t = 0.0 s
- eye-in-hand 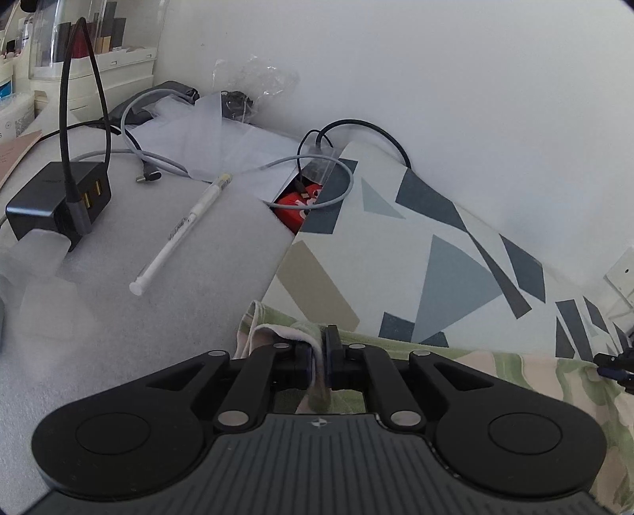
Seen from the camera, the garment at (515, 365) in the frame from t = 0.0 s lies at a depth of 201 millimeters.
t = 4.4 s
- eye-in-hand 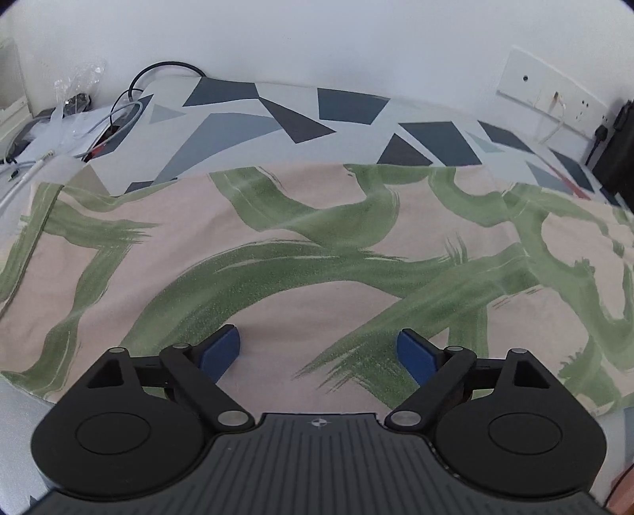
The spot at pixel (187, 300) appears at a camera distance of 169 millimeters.
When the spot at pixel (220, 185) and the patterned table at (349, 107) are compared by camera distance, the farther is the patterned table at (349, 107).
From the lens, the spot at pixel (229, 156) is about 262 millimeters away.
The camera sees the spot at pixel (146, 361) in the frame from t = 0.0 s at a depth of 118 millimeters.
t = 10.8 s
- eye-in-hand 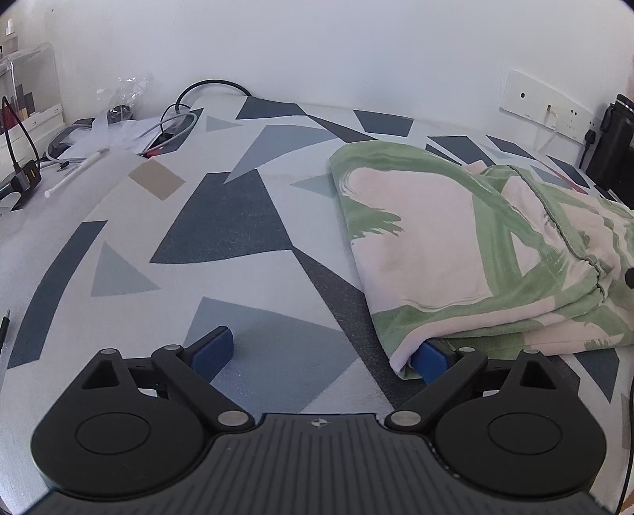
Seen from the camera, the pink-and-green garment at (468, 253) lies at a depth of 182 millimeters.
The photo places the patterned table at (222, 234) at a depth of 219 millimeters.
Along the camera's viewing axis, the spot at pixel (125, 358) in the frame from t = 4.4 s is 80 millimeters out.
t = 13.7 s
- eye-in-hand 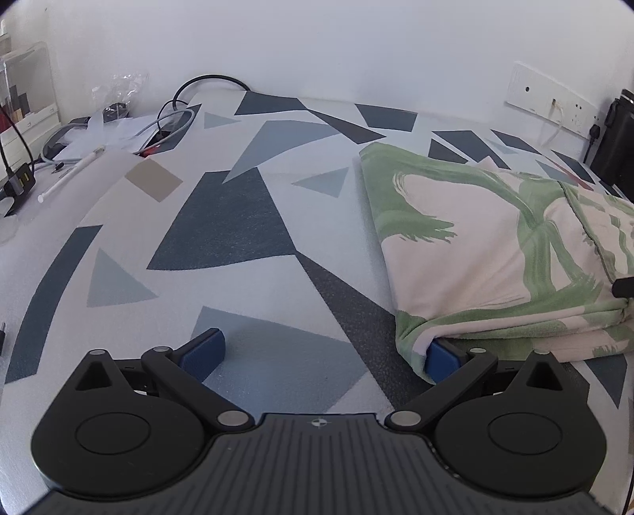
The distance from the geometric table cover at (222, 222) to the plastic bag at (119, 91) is 438 millimeters.
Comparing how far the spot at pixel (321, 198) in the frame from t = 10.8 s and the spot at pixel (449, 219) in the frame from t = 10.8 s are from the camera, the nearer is the spot at pixel (449, 219) in the frame from t = 10.8 s.
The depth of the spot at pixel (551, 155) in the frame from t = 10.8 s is 485 millimeters.
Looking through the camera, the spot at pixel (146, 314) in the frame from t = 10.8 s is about 162 millimeters away.
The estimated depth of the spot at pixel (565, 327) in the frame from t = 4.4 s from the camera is 182 millimeters.
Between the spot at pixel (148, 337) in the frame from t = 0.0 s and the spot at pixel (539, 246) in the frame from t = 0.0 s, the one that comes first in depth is the spot at pixel (148, 337) in the frame from t = 0.0 s.
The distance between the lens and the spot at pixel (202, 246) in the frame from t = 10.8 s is 209 millimeters.
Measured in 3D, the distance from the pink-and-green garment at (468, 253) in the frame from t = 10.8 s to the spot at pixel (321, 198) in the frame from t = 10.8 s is 130 millimeters.
